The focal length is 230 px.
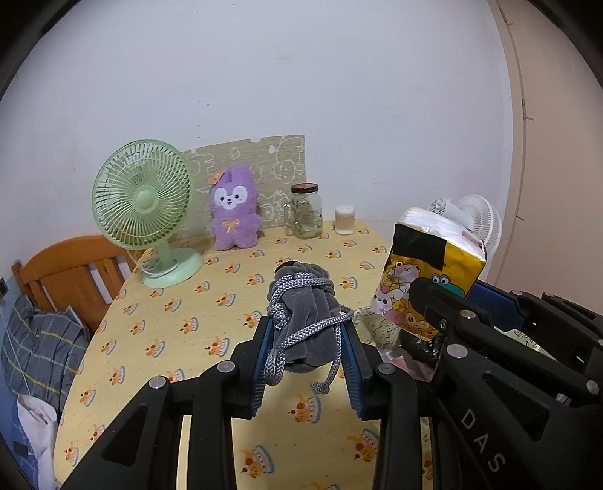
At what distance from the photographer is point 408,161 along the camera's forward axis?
2.255 ft

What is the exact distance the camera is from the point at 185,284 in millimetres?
467

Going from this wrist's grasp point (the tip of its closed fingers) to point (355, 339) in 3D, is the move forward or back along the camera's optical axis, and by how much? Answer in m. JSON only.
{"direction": "back", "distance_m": 0.034}

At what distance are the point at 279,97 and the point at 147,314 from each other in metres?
0.63

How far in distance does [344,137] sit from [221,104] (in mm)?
375

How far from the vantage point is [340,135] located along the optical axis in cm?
61.2

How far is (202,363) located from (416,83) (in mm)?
965

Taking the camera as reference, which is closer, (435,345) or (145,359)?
(435,345)

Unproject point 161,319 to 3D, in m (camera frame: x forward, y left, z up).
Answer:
(0.369, 0.268, -0.105)

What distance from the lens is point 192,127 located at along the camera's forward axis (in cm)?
51.0

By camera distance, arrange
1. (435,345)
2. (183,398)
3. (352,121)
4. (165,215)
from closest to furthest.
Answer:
(183,398) → (435,345) → (165,215) → (352,121)

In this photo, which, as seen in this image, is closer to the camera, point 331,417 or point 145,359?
point 331,417

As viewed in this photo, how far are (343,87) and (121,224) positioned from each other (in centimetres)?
67.3

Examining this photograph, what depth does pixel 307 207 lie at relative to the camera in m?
0.59

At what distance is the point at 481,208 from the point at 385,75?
1.775 ft

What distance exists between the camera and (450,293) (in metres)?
0.09

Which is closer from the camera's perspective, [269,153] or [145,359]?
[145,359]

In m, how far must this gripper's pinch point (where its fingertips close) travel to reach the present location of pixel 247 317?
0.27

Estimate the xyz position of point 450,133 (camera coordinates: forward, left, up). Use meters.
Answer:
(0.654, -0.559, 0.495)

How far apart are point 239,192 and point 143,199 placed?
273mm

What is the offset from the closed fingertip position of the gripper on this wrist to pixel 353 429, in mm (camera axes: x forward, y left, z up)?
(72, -54, -146)

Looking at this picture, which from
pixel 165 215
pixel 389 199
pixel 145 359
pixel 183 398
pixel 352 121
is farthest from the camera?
pixel 389 199

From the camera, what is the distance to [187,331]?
34.6 cm

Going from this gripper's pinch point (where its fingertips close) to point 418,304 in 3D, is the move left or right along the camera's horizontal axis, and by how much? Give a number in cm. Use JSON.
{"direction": "right", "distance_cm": 5.9}

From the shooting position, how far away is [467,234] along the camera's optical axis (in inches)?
3.74

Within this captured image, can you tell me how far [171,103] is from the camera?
45.6 cm

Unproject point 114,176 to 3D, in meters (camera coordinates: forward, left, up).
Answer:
(0.287, 0.337, 0.155)
